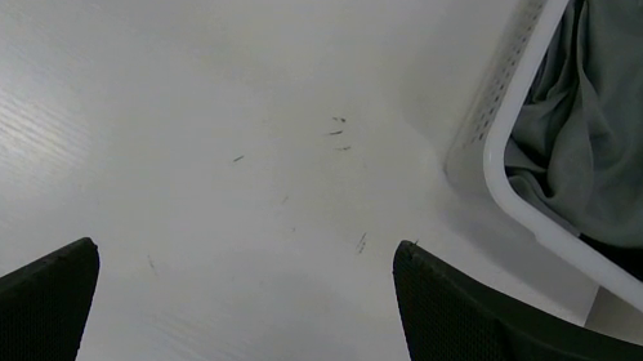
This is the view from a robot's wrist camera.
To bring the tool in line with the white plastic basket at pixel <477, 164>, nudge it right.
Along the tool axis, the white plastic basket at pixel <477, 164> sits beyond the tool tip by 15cm.
